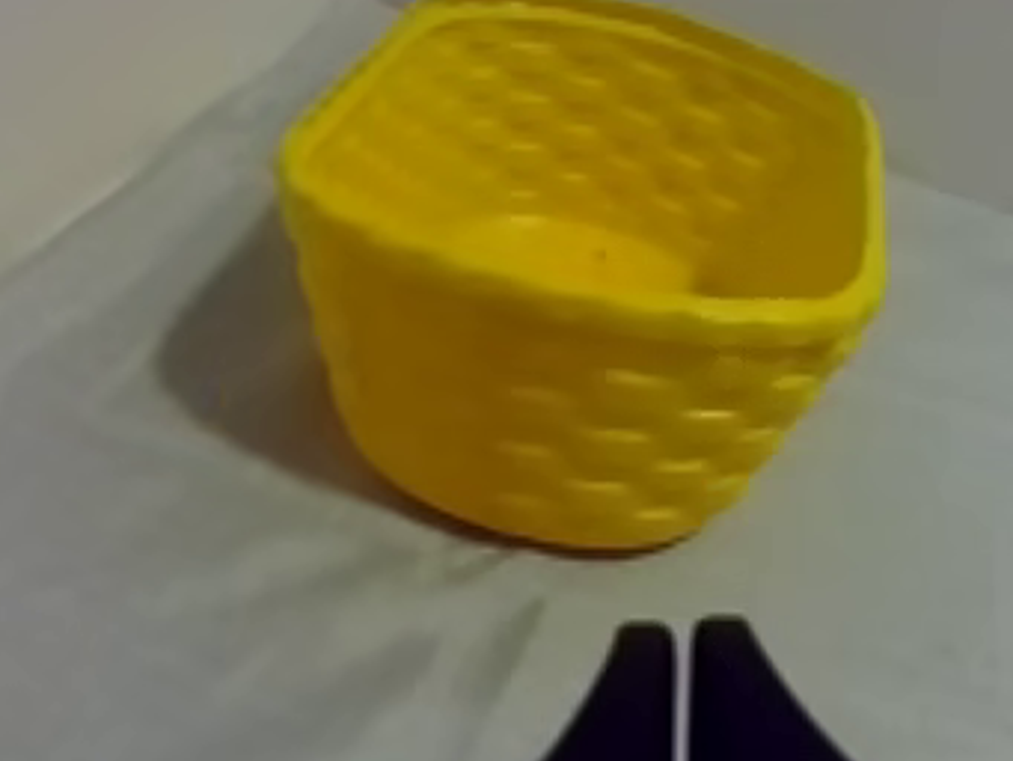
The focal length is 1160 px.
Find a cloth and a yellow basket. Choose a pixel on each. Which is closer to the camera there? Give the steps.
Cloth: pixel (102, 685), depth ≈ 30.5 cm
Yellow basket: pixel (580, 179), depth ≈ 52.3 cm
Depths: 30.5 < 52.3
Answer: cloth
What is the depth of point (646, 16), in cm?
48.4
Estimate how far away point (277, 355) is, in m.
0.433
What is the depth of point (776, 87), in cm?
48.2
